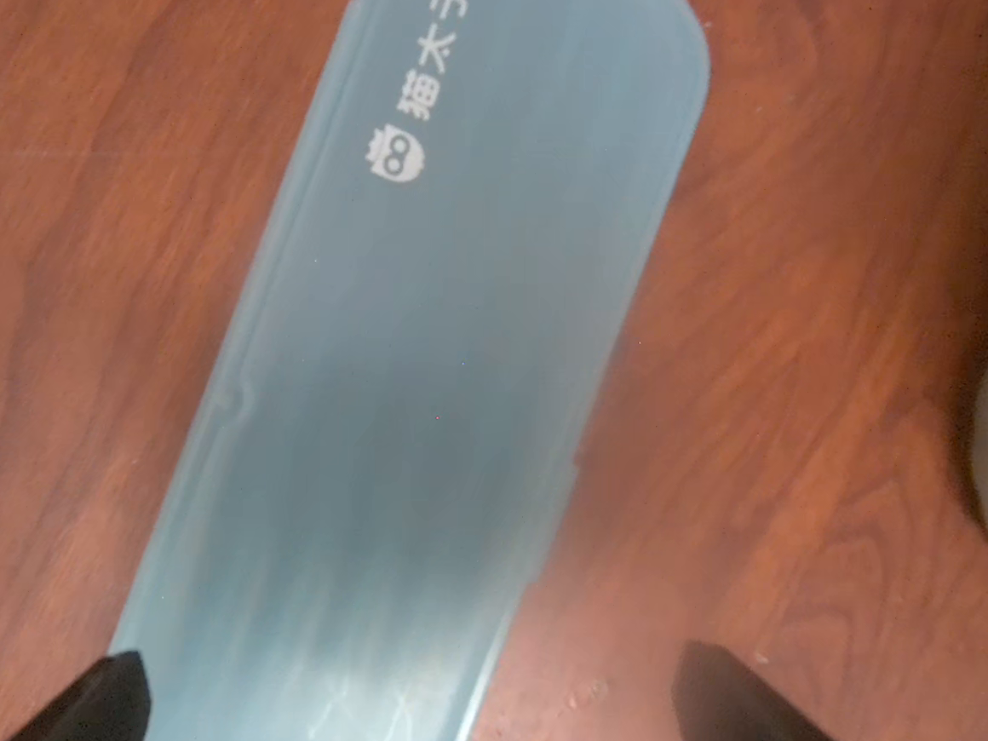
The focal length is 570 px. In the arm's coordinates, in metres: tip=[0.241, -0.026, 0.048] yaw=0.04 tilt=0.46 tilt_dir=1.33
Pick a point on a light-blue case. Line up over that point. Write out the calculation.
Light-blue case: pixel (370, 491)
Where the gripper would land: (399, 589)
Error right in the image ≈ -0.006 m
Error up in the image ≈ 0.020 m
Image right, in the arm's axes = (cos(yaw), sin(yaw)) = (cos(0.04), sin(0.04)) = (0.999, 0.040)
Image up, in the arm's axes = (-sin(yaw), cos(yaw)) = (-0.040, 0.999)
Move = error right × image right + error up × image up = -0.006 × (0.999, 0.040) + 0.020 × (-0.040, 0.999) = (-0.007, 0.020) m
Target = tip + move = (0.241, -0.026) + (-0.007, 0.020) = (0.234, -0.006) m
Distance to move = √((-0.007)² + 0.020²) = 0.021 m
Lined up before moving (within 0.02 m)? 0.021 ≥ 0.02, so no
